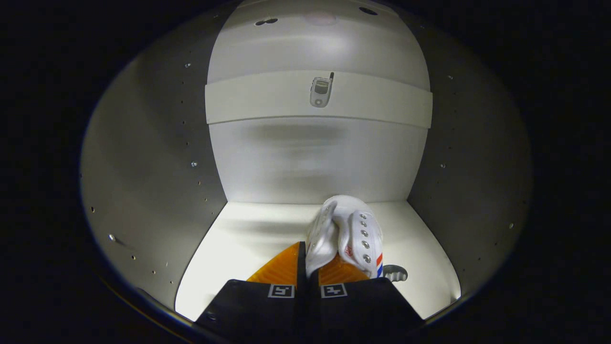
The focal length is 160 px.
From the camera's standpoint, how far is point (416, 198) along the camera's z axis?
0.228 meters

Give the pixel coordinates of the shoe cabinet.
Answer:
(143, 158)

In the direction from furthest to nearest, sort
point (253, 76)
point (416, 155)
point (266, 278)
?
point (416, 155) → point (253, 76) → point (266, 278)

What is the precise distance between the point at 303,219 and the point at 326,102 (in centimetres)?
19.1

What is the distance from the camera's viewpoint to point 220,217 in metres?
0.220

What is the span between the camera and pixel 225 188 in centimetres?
24.5

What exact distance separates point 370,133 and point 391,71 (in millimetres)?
117

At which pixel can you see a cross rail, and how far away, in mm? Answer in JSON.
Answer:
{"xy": [267, 98], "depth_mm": 172}

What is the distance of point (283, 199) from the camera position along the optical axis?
0.839 feet

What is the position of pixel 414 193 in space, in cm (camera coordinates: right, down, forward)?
(19.1, 3.1, 23.9)

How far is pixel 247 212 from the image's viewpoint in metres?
0.237

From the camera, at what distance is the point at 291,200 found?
0.844ft

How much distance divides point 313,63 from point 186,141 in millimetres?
196

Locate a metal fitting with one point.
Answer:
(365, 234)

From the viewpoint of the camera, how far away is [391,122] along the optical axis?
7.35 inches

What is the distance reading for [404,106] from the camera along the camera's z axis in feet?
0.563

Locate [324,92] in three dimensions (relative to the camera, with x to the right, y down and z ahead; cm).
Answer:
(2.0, -12.4, 16.9)

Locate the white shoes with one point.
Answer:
(346, 234)

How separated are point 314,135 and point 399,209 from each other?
20.3 cm

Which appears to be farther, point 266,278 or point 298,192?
point 298,192

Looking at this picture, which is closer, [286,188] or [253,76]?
[253,76]
